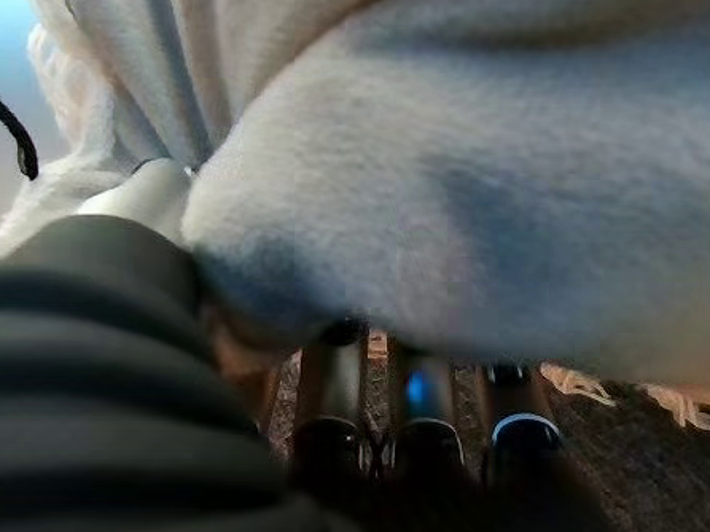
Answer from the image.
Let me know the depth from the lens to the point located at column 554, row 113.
6.3 cm.
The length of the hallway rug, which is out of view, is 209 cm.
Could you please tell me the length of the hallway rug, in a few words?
209 cm
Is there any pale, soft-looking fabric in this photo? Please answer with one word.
Yes
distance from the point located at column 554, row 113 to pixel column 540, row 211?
1.3 cm.
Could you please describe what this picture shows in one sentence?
A close-up view shows pale, fleecy fabric with fringed edges draped above several dark, shiny gripper fingers, with a dark ribbed part at the lower left.
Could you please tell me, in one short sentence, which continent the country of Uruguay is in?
Uruguay is in South America.
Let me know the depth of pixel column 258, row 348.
8.4 cm.
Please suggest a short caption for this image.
Robot gripper beneath pale fringed fabric
